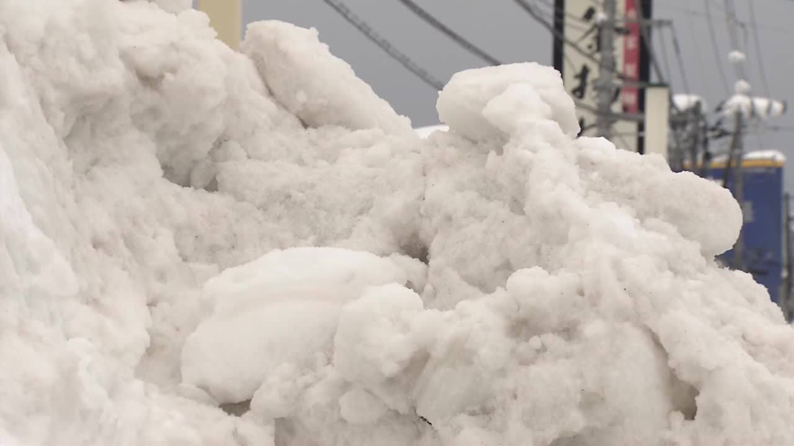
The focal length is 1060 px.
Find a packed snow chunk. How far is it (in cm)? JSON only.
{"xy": [275, 314], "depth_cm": 244.1}
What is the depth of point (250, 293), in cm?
245.2
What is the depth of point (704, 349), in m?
2.366
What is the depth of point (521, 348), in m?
2.391
